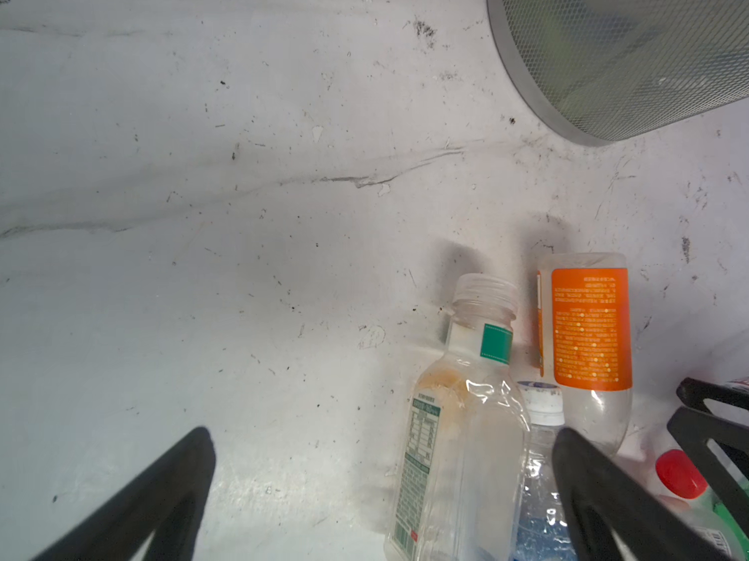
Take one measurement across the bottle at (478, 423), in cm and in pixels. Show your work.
Actual size ≈ 6.7 cm
Endpoints: (410, 414), (528, 430)
Apparent size = sqrt((528 - 410)^2 + (430 - 414)^2) = 119 px
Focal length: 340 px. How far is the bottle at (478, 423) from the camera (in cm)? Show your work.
Distance from the camera = focal length * actual size / apparent size = 340 * 6.7 / 119 = 19.1 cm
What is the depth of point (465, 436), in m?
0.180
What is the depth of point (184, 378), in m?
0.178
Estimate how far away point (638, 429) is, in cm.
31.2
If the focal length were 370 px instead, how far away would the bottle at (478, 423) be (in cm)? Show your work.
Distance from the camera = focal length * actual size / apparent size = 370 * 6.7 / 119 = 20.8 cm
